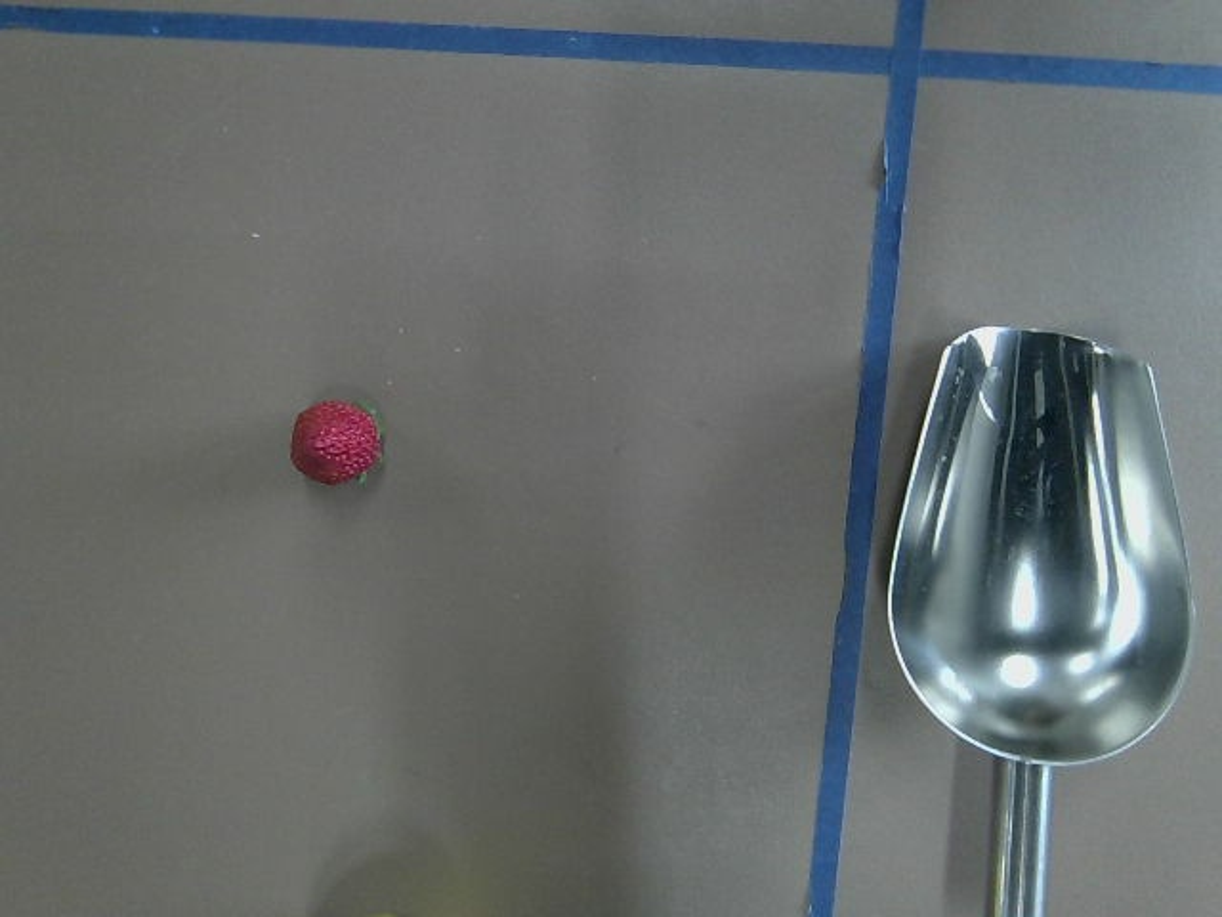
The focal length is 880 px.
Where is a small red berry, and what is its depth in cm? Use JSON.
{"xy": [337, 438], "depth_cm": 32.3}
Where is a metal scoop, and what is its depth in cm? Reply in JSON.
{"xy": [1041, 606], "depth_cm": 30.5}
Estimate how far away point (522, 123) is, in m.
0.33
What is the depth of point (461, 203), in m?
0.34
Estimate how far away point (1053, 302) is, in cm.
32.2
